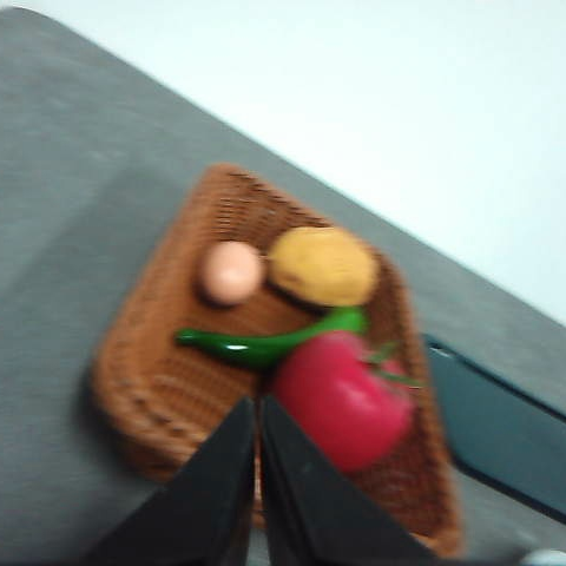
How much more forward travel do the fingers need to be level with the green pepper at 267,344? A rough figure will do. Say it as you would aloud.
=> One hundred ninety-nine millimetres.
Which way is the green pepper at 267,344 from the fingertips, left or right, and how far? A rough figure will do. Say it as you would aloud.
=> Five millimetres right.
